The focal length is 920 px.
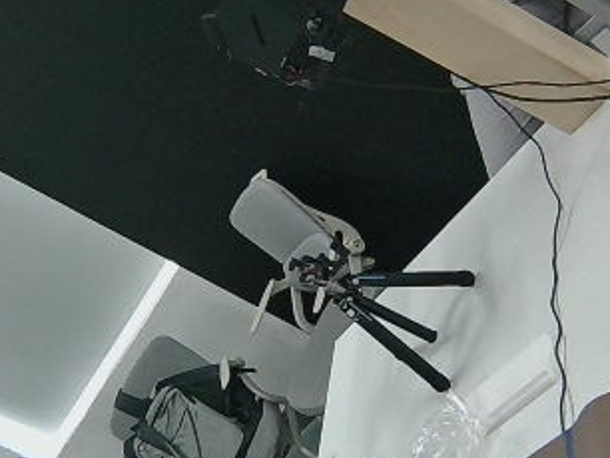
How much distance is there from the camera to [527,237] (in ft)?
4.511

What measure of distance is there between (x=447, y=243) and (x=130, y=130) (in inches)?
64.12

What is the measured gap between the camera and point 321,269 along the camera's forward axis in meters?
1.474

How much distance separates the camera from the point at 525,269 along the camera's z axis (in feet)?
4.389

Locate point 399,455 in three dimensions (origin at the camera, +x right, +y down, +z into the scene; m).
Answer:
(0.144, 0.345, 1.419)

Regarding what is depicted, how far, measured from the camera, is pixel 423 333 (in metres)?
1.469

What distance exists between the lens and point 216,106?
9.454ft

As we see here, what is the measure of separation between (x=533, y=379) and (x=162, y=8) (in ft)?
6.172

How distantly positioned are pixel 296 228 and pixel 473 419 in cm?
158.7

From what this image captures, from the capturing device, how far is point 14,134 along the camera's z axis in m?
3.092

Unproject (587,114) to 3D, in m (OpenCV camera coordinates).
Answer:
(0.415, -0.169, 1.374)

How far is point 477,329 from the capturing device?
4.557ft

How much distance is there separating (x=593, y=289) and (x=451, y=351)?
1.049 ft

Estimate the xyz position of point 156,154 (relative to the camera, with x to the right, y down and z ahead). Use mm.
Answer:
(-493, -248, 3036)

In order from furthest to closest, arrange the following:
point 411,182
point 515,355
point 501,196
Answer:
point 411,182, point 501,196, point 515,355

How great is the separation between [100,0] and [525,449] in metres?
2.042

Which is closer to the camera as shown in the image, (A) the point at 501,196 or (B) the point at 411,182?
(A) the point at 501,196

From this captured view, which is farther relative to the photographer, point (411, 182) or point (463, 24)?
point (411, 182)

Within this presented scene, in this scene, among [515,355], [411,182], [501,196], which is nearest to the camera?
[515,355]

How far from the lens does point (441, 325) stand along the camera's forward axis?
151.1 centimetres

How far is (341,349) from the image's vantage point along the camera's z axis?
1.868 meters

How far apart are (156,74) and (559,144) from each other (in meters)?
1.701
